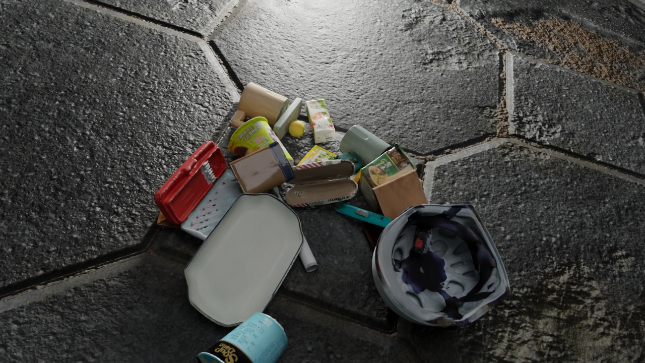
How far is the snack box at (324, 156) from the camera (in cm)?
108.3
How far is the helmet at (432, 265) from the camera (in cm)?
87.5
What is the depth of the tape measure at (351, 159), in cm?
107.1
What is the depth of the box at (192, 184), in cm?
92.8
